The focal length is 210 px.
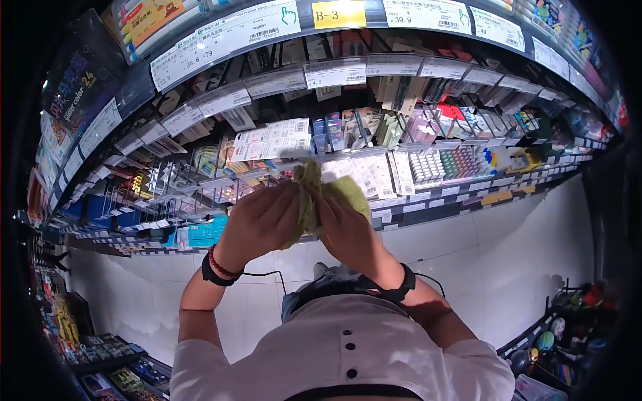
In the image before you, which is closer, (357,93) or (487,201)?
(357,93)

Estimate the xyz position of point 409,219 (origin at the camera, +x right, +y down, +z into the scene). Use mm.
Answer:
(524, 120, 1230)

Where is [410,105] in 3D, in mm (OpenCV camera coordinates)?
(201, -231, 430)

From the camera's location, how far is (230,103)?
0.243 metres

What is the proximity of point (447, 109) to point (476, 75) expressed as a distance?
336 mm

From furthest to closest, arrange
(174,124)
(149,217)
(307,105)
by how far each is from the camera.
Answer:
(149,217), (307,105), (174,124)

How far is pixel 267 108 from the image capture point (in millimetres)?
644

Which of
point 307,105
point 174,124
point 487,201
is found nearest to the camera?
point 174,124

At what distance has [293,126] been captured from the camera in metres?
0.485

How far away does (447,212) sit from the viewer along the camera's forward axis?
1.205 meters

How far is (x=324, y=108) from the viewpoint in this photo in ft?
1.790

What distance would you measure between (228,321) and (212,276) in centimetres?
130.4

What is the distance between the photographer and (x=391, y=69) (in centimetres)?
22.8

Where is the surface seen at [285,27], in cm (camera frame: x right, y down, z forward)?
(-3.4, -14.5, 12.3)

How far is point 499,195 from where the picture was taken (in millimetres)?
1183

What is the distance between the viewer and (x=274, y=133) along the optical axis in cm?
48.9

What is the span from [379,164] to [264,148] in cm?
42.2

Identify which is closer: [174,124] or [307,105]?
[174,124]

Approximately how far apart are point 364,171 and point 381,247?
47.7cm

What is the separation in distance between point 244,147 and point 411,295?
500 mm

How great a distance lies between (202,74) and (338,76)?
0.333 meters

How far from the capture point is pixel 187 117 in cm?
24.0
